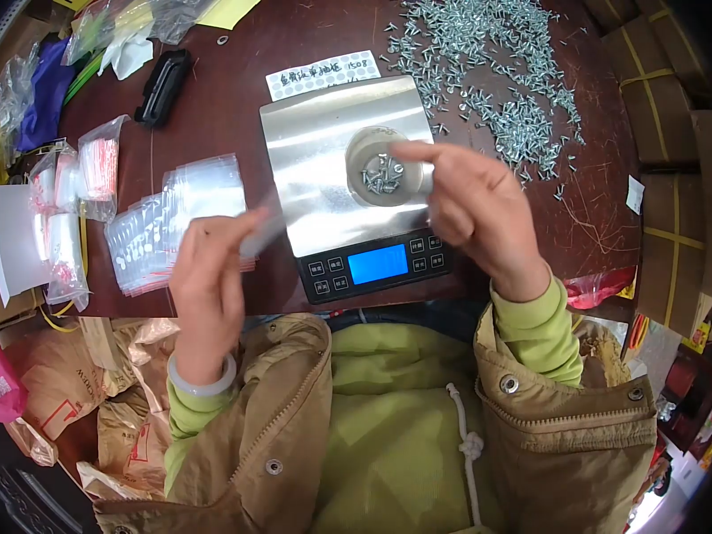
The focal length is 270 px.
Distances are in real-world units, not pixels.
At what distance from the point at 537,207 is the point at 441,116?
0.168 meters

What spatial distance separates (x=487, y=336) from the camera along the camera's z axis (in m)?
0.220

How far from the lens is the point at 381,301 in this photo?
12.05 inches

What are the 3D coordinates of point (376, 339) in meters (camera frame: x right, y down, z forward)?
(0.024, 0.083, 0.306)

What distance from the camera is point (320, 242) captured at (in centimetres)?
26.1

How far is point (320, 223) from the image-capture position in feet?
0.837

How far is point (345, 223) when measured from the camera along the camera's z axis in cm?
25.8

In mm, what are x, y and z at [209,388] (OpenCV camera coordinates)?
(-137, 115, 212)

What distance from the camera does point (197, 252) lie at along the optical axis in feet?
0.519

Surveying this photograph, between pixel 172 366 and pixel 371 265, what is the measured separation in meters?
0.224

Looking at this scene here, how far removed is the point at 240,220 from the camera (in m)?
0.170

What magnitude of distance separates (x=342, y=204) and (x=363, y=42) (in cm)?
21.0

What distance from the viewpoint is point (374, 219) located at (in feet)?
0.852

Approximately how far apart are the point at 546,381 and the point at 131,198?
1.630ft

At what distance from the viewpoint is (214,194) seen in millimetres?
265

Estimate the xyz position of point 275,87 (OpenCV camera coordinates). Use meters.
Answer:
(-0.088, -0.204, 0.251)

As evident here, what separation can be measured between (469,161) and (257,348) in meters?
0.357
